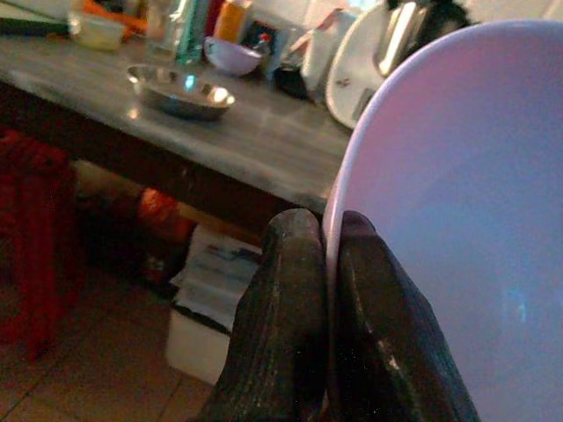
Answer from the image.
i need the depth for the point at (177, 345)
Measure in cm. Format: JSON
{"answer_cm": 90.5}
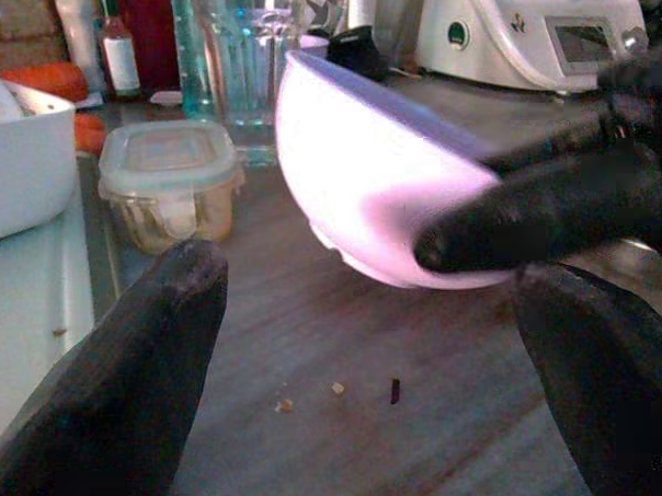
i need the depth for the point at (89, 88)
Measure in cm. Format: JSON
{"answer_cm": 47.2}
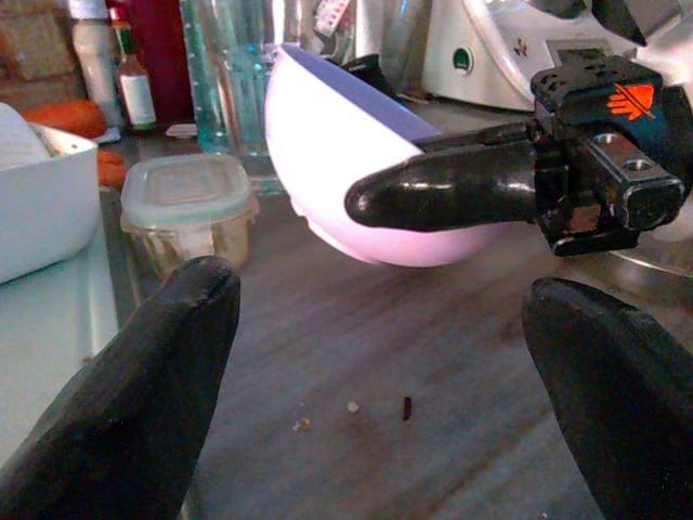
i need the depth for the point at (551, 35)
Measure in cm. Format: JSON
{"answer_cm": 53.6}
